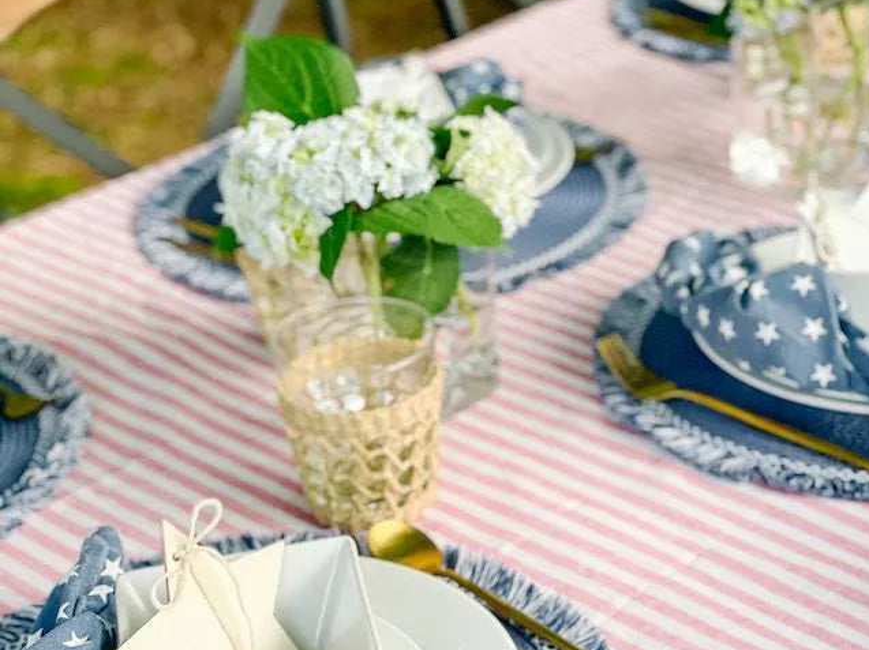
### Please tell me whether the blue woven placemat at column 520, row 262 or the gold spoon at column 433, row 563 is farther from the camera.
The blue woven placemat

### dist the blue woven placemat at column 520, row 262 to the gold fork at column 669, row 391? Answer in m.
~0.22 meters

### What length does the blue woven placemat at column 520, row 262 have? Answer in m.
~0.36 meters

